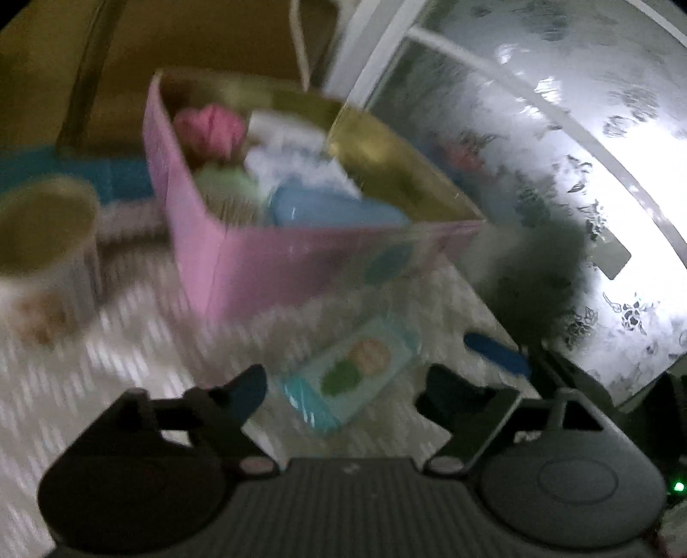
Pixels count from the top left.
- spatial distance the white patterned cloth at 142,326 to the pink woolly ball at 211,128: 19.7 centimeters
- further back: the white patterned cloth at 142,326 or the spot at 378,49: the spot at 378,49
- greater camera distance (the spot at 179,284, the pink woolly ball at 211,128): the pink woolly ball at 211,128
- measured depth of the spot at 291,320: 20.0 centimeters
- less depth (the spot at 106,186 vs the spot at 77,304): the spot at 77,304
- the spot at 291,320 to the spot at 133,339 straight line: 9.8 centimeters
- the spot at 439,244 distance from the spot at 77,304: 26.7 centimeters
